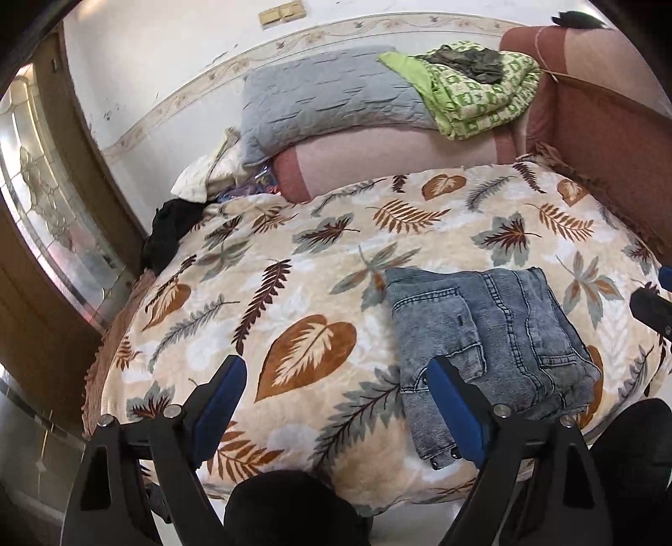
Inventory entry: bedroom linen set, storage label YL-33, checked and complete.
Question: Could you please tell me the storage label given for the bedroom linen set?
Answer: The storage label for the bedroom linen set is YL-33.

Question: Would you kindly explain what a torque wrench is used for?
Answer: A torque wrench is used to tighten a nut or bolt to a specific torque.

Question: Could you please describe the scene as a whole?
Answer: The photo shows a bed or sofa bed against a white wall, with a cover printed with brown and grey-green leaves. Cushions and assorted fabrics are gathered along the back, and a folded denim garment lies on top. A brown door with a decorative glass panel stands on the left, and black and blue gripper fingers reach in from the bottom.

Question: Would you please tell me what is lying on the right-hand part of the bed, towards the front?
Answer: It is a folded piece of blue denim clothing with visible stitching and pockets.

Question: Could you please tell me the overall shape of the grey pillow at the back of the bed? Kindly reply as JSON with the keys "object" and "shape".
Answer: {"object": "grey pillow", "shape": "rectangular"}

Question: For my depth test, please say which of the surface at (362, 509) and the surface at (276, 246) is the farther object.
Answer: the surface at (276, 246)

